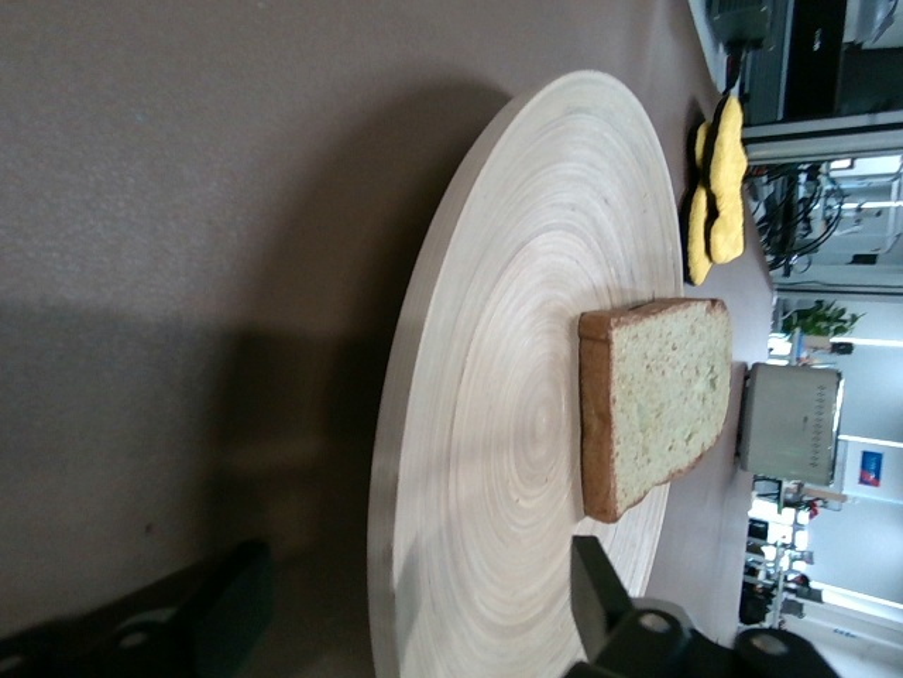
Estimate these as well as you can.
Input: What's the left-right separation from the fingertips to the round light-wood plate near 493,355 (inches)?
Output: right: 1.0 inches
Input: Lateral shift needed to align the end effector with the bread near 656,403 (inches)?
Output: right: 5.0 inches
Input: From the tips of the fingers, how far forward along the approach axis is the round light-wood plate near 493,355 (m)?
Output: roughly 0.050 metres
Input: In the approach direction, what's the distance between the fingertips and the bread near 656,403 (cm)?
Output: roughly 15.3 centimetres
